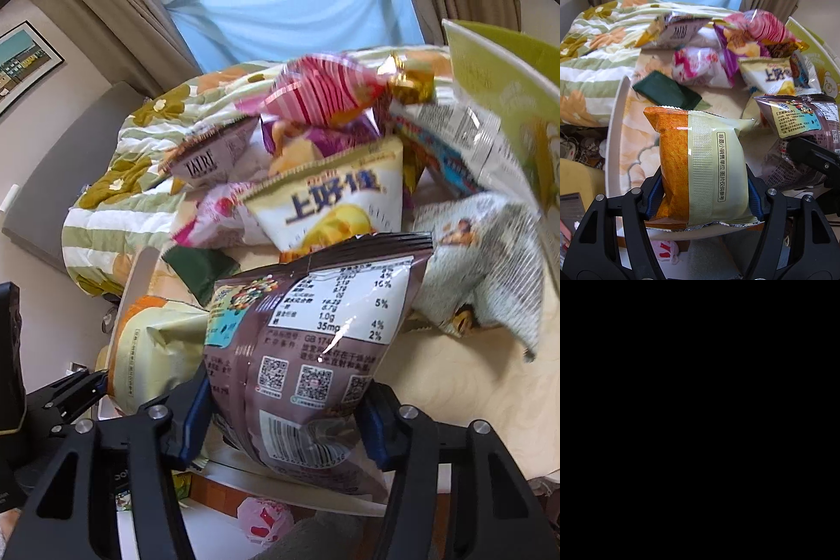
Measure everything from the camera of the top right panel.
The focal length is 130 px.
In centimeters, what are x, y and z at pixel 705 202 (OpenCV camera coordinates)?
(0.3, 3.6, 7.1)

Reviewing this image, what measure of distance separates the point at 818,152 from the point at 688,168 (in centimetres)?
9.4

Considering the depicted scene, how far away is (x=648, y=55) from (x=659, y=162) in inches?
7.90

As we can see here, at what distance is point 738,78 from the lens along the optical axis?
0.689 ft

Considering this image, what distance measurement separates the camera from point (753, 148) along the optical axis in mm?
178

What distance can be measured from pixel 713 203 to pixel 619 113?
14.9 centimetres

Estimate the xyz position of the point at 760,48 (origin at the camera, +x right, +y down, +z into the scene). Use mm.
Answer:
(97, -147, 160)

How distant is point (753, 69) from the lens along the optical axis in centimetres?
14.4

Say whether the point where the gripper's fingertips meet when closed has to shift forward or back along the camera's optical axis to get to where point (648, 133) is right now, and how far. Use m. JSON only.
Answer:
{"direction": "forward", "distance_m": 0.031}

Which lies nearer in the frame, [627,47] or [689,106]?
[689,106]

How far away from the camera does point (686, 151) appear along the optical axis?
0.242ft

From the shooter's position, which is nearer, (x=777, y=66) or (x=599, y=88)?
(x=777, y=66)

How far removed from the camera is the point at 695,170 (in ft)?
0.236

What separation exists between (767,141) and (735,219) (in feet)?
0.462

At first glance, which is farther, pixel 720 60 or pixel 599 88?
pixel 599 88

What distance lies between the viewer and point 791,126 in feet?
0.293

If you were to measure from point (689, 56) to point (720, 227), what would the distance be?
0.697 feet

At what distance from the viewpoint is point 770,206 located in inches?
2.42

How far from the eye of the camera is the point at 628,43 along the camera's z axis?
46.2cm

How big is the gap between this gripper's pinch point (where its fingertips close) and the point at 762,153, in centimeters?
9.7

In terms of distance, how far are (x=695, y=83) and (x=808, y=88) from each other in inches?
8.63

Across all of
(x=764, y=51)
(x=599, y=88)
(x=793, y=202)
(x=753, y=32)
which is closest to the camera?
(x=793, y=202)

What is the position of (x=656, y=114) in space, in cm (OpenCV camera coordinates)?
(-3.1, -1.8, 9.0)

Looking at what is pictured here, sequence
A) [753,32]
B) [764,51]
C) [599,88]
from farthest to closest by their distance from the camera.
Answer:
[599,88], [764,51], [753,32]

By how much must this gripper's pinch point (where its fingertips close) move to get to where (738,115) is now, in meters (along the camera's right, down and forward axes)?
(0.053, -0.064, 0.060)

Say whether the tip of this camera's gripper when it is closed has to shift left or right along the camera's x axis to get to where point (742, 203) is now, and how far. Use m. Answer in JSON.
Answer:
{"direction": "right", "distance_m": 0.022}

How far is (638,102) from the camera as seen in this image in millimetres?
171
